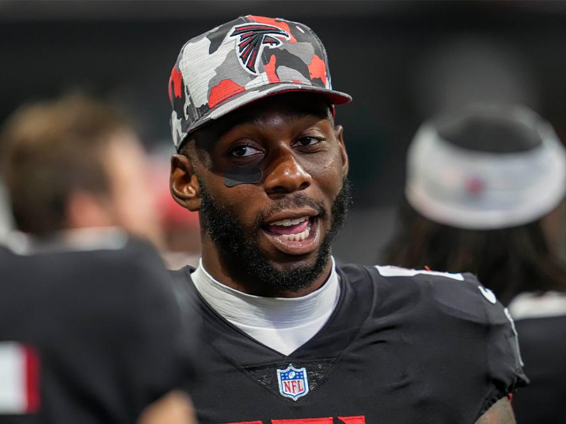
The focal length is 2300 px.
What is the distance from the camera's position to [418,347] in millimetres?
5675

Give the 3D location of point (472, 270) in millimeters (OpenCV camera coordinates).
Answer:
(642, 199, 7753)

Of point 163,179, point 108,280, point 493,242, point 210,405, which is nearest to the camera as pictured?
point 108,280

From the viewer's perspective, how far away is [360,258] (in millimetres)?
21304

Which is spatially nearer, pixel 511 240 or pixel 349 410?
pixel 349 410

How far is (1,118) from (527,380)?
1921 centimetres

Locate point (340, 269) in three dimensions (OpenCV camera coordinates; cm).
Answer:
(15, 15, 608)

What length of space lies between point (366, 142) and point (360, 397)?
19.1 meters

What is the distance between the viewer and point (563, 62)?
84.7 ft

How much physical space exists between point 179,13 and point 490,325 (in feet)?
62.9

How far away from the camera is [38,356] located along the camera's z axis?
3723 millimetres

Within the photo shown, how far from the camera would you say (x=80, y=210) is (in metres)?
8.50

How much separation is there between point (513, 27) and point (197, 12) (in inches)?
140

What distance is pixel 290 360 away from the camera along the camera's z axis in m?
5.50

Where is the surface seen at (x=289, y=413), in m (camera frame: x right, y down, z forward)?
(0.01, 0.47, 5.34)

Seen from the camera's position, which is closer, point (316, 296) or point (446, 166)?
point (316, 296)

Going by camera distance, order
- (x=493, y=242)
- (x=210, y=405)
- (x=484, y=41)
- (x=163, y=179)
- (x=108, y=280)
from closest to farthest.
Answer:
(x=108, y=280) < (x=210, y=405) < (x=493, y=242) < (x=163, y=179) < (x=484, y=41)

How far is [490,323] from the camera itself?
5774 mm

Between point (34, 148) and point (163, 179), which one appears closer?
point (34, 148)

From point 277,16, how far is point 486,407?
17.4 metres

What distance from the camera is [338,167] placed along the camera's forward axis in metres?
5.71

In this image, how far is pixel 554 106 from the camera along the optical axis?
25989mm

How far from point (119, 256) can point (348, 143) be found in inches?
796
